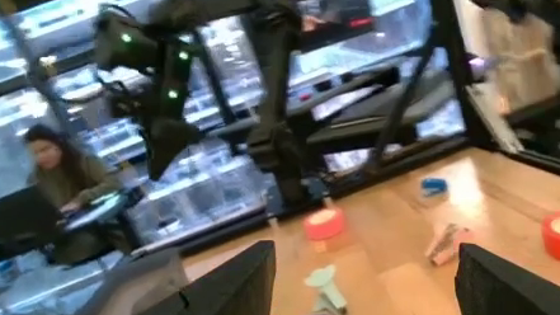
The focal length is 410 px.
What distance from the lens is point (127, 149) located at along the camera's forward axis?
338.5 centimetres

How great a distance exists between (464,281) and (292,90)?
1.267m

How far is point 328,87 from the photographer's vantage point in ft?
4.238

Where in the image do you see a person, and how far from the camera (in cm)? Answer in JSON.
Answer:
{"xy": [55, 173], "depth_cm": 241.1}

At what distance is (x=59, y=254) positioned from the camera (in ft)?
7.741

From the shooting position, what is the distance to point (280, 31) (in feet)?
2.695

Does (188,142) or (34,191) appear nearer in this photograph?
(188,142)

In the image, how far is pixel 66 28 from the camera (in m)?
3.212

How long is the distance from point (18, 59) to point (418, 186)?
3.359m

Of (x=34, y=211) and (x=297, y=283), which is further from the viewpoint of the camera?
(x=34, y=211)

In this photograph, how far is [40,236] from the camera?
202.0 centimetres

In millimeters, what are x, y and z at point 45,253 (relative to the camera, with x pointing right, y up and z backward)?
(-1304, -540, -2404)

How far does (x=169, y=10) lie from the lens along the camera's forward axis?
0.638m

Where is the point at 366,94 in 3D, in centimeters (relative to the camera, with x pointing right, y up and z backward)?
(28.2, 20.3, -132.6)

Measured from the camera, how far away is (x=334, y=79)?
1334 mm

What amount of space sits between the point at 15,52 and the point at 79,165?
1.268 metres

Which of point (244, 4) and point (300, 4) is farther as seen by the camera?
point (300, 4)

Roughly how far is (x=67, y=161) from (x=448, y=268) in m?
2.445
